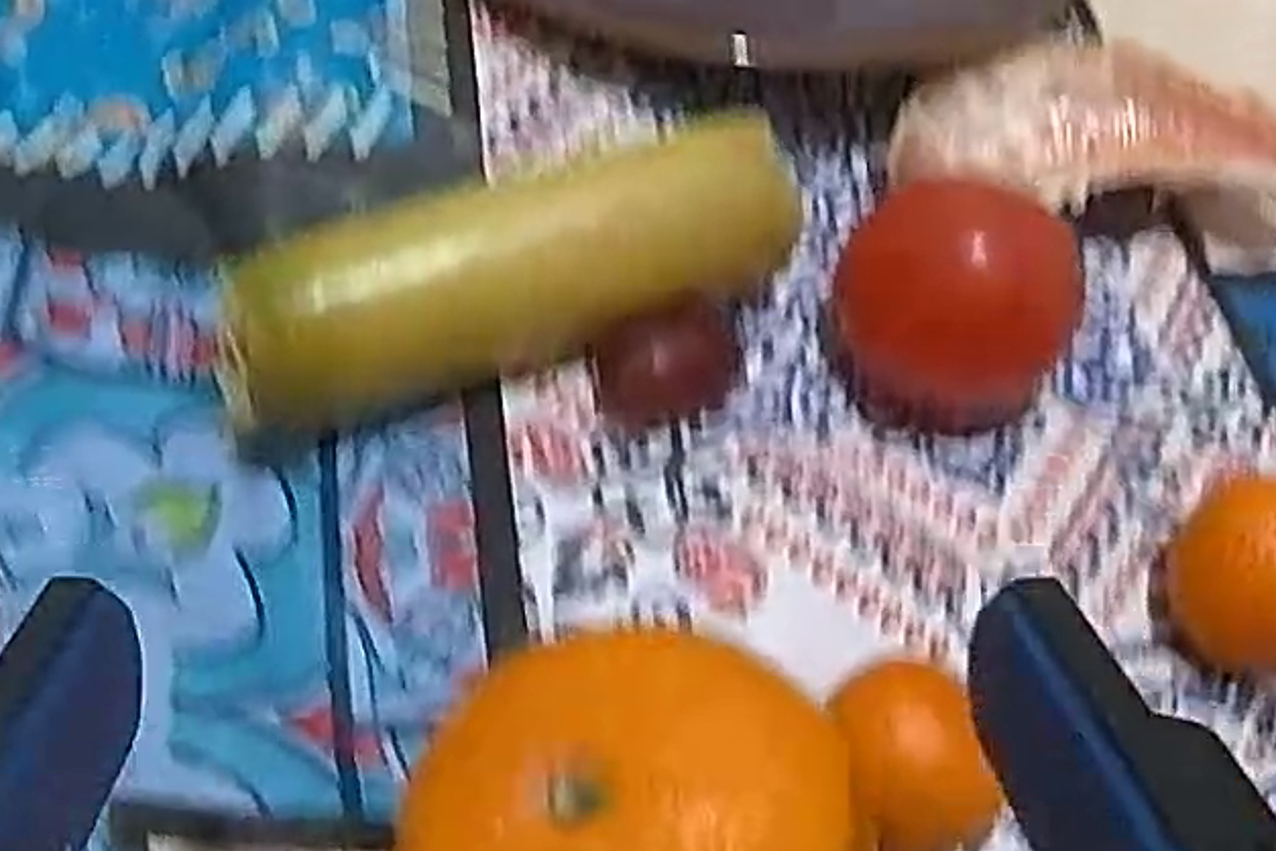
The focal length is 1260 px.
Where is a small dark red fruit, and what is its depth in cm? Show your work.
Position in the image: (670, 361)
Edge pixels: (595, 387), (742, 345)
Apparent span = √((742 - 595)² + (387 - 345)²) = 153 px
True span ≈ 2.9 cm
Distance = focal length × true span / apparent span = 1260 × 2.9 / 153 = 23.9 cm
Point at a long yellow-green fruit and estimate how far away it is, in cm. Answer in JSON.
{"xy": [507, 269], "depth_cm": 22.2}
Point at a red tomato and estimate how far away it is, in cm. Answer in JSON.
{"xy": [959, 300], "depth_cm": 21.7}
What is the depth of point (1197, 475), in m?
0.23
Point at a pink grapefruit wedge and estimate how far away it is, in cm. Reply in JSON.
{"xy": [1108, 143], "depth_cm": 26.1}
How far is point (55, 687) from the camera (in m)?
0.09
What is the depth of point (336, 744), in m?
0.19
